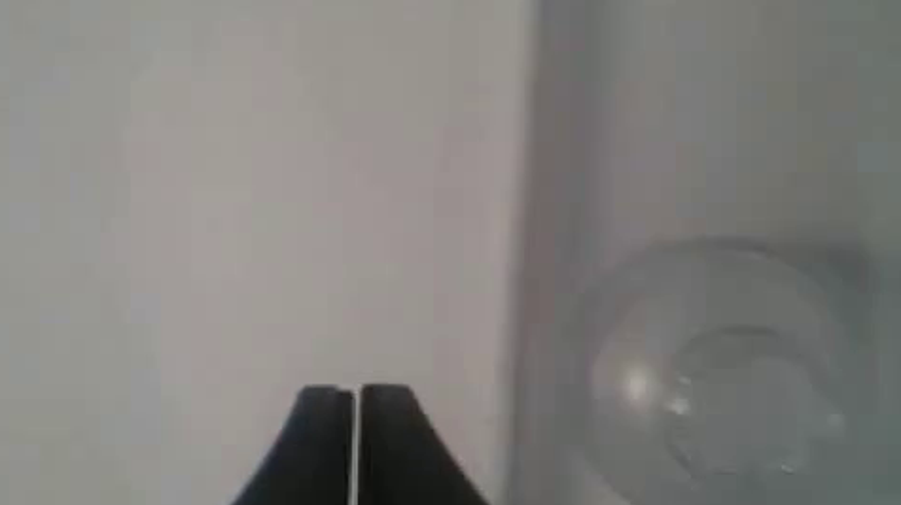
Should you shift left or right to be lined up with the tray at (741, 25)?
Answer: right
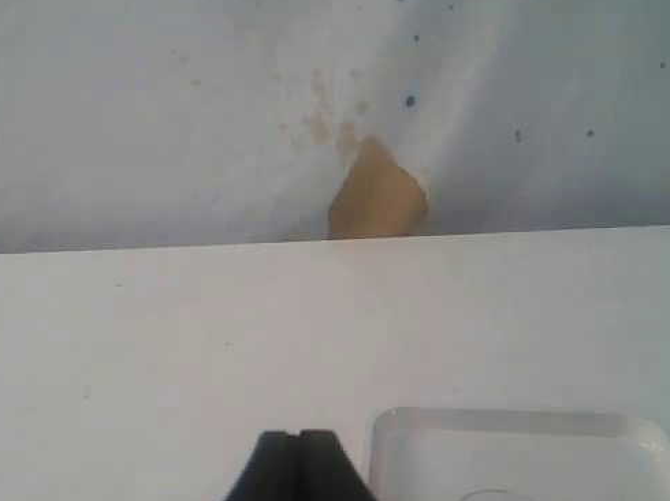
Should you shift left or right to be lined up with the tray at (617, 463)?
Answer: right
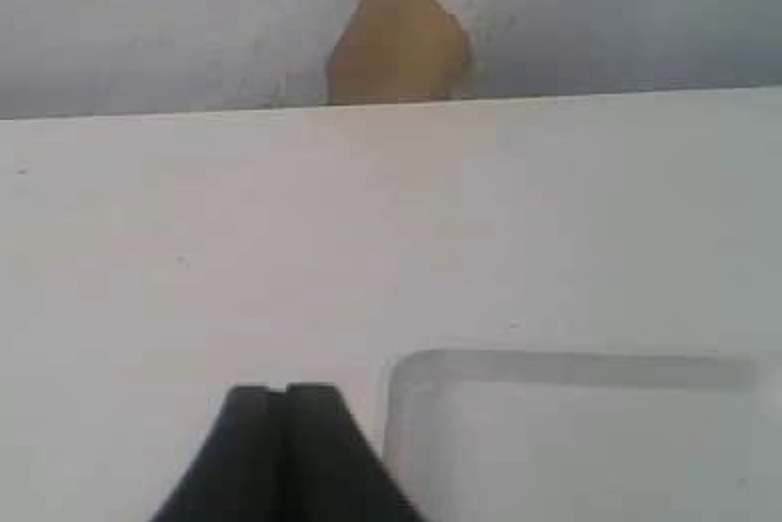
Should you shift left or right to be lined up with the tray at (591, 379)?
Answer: right
